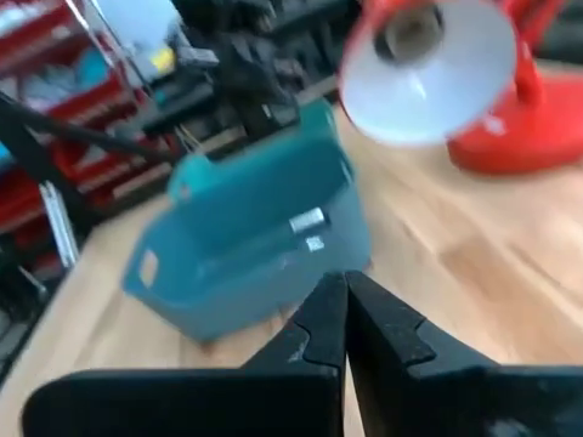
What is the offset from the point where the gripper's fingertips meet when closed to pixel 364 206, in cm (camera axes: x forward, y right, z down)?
(29.4, 6.0, -3.1)

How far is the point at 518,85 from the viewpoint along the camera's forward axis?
35.9cm

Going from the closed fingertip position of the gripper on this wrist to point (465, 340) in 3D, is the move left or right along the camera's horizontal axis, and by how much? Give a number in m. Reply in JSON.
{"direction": "right", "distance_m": 0.092}

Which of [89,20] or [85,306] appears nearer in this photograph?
[85,306]

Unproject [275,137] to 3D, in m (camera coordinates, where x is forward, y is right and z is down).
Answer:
(0.717, -0.029, -0.146)

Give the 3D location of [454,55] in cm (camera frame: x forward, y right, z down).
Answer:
(28.0, 11.9, -11.8)

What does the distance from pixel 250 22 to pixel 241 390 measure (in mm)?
561

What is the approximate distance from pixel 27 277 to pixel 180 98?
67.9 centimetres

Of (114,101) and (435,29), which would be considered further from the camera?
(114,101)

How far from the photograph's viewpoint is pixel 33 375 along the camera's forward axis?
1.373 ft

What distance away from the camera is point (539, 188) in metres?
0.31

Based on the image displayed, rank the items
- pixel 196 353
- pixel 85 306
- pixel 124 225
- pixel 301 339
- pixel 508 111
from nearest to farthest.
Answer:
pixel 301 339 → pixel 196 353 → pixel 508 111 → pixel 85 306 → pixel 124 225

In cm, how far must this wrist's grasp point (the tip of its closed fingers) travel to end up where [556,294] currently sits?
19.5

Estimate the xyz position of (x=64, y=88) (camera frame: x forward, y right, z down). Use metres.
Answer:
(1.752, -0.986, -0.569)

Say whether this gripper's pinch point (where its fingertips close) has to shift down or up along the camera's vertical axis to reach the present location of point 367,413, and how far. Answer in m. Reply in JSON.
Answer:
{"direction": "down", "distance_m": 0.021}

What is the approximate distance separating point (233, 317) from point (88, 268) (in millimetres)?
368

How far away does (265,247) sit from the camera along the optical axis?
41.8 cm

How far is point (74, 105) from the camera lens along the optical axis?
5.545 ft

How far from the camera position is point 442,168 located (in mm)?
397

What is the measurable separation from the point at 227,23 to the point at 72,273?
0.43m

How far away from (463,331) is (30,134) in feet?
2.35

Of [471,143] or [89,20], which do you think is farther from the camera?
[89,20]

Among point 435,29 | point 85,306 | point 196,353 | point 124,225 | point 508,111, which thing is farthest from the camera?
point 124,225

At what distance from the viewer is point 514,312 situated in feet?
0.78

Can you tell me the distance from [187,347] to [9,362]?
0.27 metres

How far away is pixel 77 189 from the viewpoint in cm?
72.3

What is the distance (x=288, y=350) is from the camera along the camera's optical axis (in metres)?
0.06
